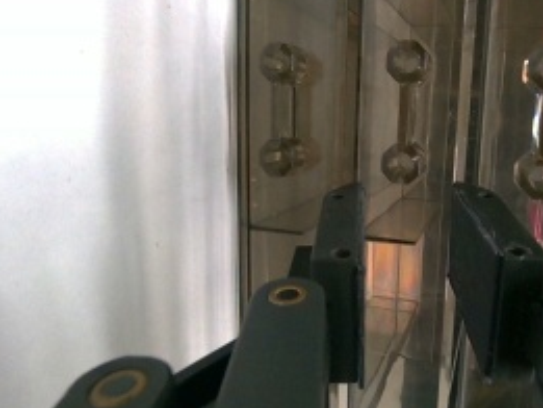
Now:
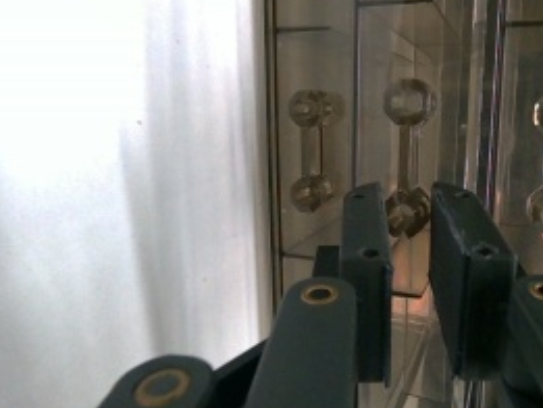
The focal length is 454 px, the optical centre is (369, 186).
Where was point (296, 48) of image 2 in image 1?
[270, 1]
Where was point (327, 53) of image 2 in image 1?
[303, 6]
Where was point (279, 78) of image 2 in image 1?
[251, 33]
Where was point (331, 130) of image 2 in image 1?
[307, 90]
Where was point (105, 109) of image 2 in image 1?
[39, 27]
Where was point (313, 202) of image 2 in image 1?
[283, 167]
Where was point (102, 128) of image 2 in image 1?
[35, 47]
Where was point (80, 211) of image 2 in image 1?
[2, 138]
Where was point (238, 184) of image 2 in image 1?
[202, 143]
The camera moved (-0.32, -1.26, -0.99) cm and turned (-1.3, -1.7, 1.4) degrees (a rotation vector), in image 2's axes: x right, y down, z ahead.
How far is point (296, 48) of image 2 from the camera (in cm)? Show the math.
Same point in image 1: (270, 1)
Lens distortion: small
Corrected for the turn = (270, 1) rotated by (1.3, 1.7, -1.4) degrees = (279, -8)
Shift in y = -8 − 48 = -56 px
Pixels from centre = -8 − 186 = -194 px
Depth = (focal length × move down − pixels from centre × move ahead) ÷ shift = (454 × (-1.26) − (-194) × (-0.99)) ÷ (-56) = (-572.04 − 192.06) ÷ (-56) = -764.1 ÷ (-56) = 13.6 cm
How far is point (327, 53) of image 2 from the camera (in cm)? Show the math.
Same point in image 1: (303, 6)
Lens distortion: small
Corrected for the turn = (303, 6) rotated by (1.3, 1.7, -1.4) degrees = (312, -4)
Shift in y = -4 − 53 = -57 px
Pixels from centre = -4 − 186 = -190 px
Depth = (focal length × move down − pixels from centre × move ahead) ÷ shift = (454 × (-1.26) − (-190) × (-0.99)) ÷ (-57) = (-572.04 − 188.1) ÷ (-57) = -760.14 ÷ (-57) = 13.3 cm
